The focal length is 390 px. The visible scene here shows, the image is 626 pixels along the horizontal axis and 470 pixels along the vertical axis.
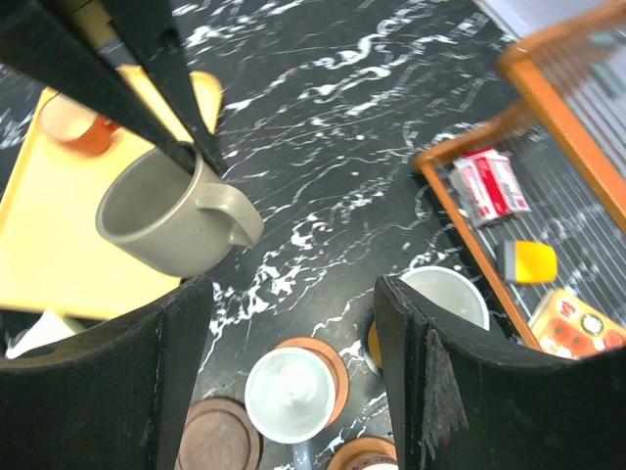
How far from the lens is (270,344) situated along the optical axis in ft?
1.289

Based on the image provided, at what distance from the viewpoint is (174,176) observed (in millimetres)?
222

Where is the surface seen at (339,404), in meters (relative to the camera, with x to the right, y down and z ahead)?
(0.025, 0.159, 0.368)

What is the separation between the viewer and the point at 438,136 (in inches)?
18.21

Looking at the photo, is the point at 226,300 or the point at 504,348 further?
the point at 226,300

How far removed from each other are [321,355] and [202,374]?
0.120m

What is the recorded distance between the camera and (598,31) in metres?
0.306

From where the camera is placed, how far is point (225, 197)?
0.598ft

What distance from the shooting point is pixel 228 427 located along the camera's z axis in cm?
36.4

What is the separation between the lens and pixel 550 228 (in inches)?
16.73

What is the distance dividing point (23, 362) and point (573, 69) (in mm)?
396

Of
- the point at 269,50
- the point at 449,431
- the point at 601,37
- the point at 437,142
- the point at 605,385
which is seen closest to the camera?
the point at 605,385

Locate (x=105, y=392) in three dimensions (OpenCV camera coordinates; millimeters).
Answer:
(-38, 28, 69)

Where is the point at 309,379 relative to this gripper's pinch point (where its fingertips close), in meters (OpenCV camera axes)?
(0.005, 0.098, 0.164)

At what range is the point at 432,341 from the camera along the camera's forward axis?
0.275 ft

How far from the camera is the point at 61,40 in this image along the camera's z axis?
0.375 feet

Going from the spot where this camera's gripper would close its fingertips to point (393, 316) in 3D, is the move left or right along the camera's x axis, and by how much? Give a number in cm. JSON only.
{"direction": "right", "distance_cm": 3.3}

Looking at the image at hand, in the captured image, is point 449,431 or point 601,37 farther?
point 601,37

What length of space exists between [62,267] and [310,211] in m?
0.278

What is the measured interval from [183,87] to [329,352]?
0.293 meters

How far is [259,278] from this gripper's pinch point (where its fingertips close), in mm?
270

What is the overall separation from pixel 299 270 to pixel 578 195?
1.081 ft

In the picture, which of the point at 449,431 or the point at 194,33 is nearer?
the point at 449,431

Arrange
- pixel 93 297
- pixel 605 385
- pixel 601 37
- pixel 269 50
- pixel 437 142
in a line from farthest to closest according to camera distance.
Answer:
pixel 269 50, pixel 437 142, pixel 93 297, pixel 601 37, pixel 605 385

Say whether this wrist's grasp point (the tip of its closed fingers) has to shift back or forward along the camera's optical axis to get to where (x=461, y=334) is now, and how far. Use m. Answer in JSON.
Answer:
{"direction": "back", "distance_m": 0.063}

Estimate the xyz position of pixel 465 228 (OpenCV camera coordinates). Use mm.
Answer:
(156, -10, 395)

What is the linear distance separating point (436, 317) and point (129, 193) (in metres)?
0.188
